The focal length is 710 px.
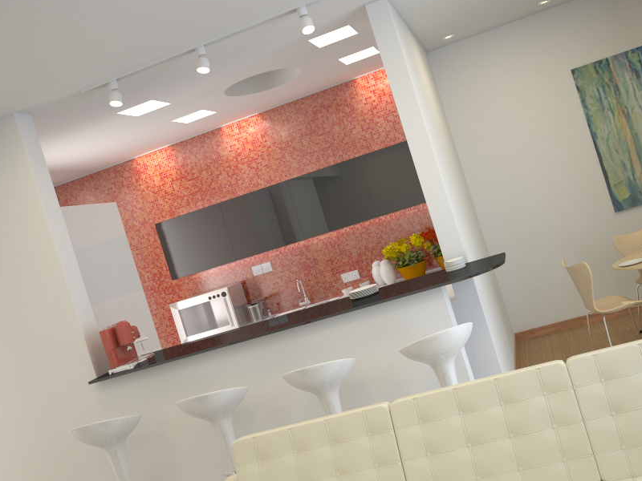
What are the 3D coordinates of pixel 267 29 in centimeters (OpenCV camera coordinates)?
(-37, -148, 495)

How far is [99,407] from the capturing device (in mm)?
5178

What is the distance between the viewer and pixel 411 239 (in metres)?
7.04

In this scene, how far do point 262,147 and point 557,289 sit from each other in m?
3.53

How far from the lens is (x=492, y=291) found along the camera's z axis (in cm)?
631

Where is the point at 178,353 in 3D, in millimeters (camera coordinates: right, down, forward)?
(-992, 791, 5026)

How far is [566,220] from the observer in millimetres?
7163

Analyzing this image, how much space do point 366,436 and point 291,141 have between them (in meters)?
5.10

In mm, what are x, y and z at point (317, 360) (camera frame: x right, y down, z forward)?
(-22, 790, 4711)

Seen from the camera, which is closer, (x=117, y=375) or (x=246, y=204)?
(x=117, y=375)

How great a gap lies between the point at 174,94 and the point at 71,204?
3.28 metres

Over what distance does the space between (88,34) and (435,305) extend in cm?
261

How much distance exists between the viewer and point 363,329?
4.61 m

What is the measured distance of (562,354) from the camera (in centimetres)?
644

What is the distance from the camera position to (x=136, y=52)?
15.1 feet

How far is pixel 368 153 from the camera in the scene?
728cm

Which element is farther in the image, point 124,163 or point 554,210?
point 124,163

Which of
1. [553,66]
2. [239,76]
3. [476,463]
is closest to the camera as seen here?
[476,463]

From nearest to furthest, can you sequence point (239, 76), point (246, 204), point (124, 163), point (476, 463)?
point (476, 463) < point (239, 76) < point (246, 204) < point (124, 163)

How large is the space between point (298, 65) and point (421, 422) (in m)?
4.01

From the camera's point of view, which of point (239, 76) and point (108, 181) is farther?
point (108, 181)

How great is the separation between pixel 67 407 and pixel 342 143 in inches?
154

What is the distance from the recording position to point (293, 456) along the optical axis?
327 cm
